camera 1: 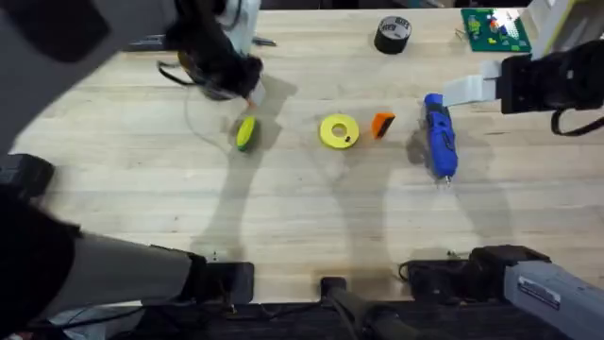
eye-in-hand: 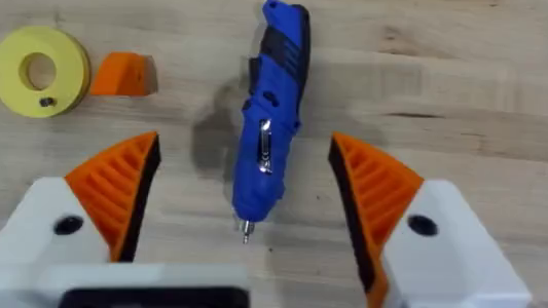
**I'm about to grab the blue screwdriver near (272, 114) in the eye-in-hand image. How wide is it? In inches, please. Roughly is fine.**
Looks like 2 inches.

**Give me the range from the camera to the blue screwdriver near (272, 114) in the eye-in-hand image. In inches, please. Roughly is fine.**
Estimated at 13 inches.

